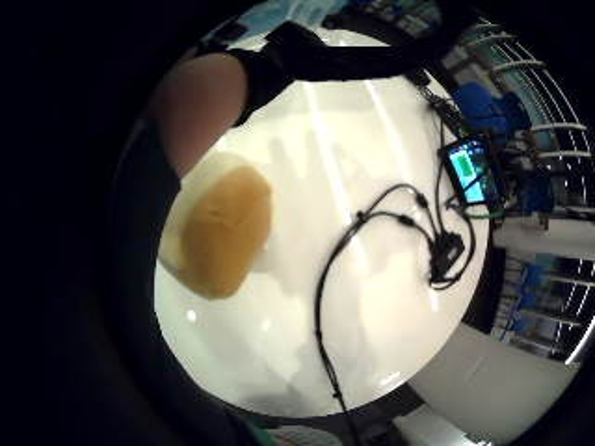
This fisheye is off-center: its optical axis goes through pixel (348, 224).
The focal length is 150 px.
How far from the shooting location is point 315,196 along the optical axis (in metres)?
0.171

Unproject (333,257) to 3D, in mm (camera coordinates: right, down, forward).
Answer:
(-16, 35, 162)

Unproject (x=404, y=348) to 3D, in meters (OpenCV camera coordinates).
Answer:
(0.106, 0.237, 0.214)

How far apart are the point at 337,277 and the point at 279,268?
0.069 m

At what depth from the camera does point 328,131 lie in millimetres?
173

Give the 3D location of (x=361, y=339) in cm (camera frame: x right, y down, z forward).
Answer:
(1.9, 17.0, 18.4)

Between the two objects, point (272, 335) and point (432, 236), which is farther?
point (432, 236)

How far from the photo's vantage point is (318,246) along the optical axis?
17.3 centimetres

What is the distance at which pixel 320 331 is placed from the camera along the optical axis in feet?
0.518

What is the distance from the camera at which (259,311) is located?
5.72 inches

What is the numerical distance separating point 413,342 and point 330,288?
0.221m

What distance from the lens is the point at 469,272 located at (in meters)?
0.276

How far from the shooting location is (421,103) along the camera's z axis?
230mm

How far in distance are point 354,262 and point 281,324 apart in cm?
12.6

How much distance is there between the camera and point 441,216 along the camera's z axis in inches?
9.34

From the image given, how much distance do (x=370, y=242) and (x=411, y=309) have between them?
0.472 ft

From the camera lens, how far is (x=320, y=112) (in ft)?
0.551

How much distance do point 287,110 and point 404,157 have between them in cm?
18.3

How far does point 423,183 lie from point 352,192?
125 mm

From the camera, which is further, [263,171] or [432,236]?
[432,236]

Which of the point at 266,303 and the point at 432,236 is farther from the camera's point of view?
the point at 432,236
